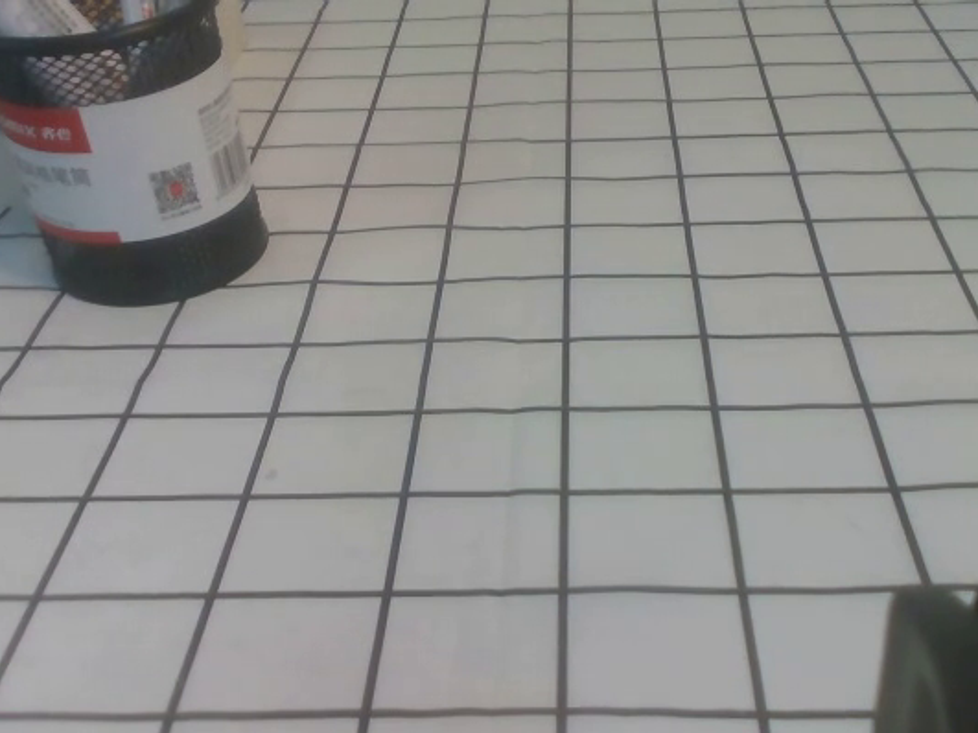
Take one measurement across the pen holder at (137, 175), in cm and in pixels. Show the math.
True span: about 7.7 cm
Edges: (14, 163), (237, 113)
Span in pixels = sqrt((237 - 14)^2 + (163 - 113)^2) = 229 px
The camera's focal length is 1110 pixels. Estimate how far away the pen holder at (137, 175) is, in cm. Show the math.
Distance = focal length * true span / span in pixels = 1110 * 7.7 / 229 = 37.3 cm
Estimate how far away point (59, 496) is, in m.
0.337
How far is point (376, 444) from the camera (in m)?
0.348
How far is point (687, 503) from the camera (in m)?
0.321
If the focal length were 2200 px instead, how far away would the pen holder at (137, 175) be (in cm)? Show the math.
Distance = focal length * true span / span in pixels = 2200 * 7.7 / 229 = 74.0 cm
